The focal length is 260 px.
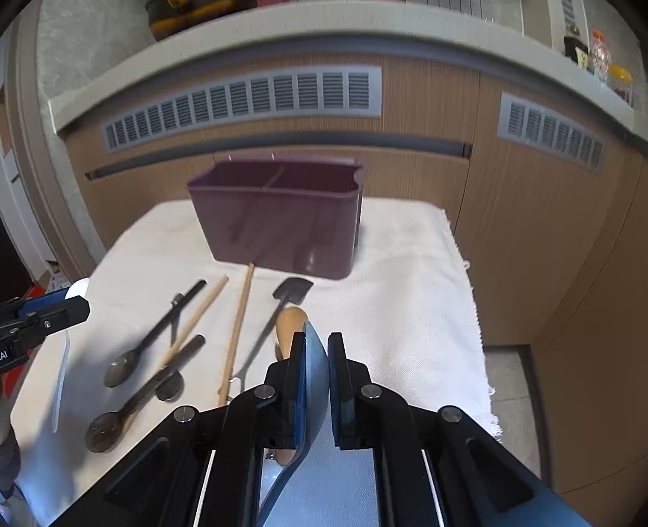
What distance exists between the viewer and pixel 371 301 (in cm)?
25.6

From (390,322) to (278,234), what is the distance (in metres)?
0.138

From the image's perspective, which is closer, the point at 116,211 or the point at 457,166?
the point at 457,166

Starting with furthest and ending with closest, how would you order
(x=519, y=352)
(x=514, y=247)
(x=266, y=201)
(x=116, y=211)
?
(x=519, y=352) → (x=116, y=211) → (x=514, y=247) → (x=266, y=201)

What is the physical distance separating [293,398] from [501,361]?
90.3 centimetres

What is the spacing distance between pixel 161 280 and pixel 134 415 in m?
0.179

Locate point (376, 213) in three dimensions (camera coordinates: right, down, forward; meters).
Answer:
(0.078, -0.075, 0.385)

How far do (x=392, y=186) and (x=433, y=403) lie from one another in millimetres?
338

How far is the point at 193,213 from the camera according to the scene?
0.420m

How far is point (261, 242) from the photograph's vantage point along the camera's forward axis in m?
0.274

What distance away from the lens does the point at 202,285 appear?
28.0 centimetres

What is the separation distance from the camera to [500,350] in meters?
0.718

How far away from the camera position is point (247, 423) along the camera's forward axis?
0.062 metres

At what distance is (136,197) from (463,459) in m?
0.679

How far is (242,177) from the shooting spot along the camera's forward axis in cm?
30.2

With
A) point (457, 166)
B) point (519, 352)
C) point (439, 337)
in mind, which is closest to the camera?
point (439, 337)

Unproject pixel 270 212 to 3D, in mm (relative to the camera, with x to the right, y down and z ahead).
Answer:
(-51, -48, 243)

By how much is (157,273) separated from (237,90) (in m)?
0.302

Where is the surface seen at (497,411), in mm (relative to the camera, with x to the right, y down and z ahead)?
(523, 435, 566)

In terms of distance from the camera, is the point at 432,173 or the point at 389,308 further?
the point at 432,173

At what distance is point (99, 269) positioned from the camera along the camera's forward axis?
1.036 ft

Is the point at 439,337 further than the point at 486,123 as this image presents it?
No

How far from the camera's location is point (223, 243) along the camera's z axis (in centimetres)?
29.1
